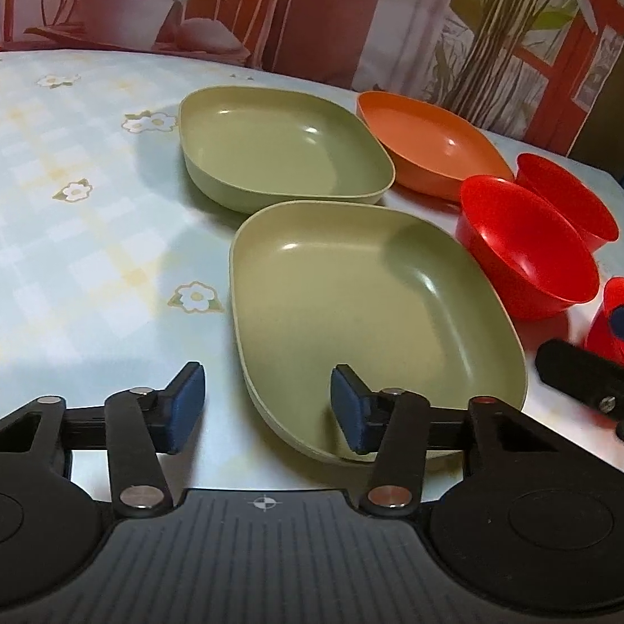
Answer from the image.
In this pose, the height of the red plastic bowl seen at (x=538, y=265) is 5.3 cm.
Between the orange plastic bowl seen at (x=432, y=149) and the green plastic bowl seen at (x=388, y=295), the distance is 22.3 cm.
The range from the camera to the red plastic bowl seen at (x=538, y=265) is 26.8 cm.
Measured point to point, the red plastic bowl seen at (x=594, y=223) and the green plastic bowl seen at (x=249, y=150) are 31.9 cm apart.
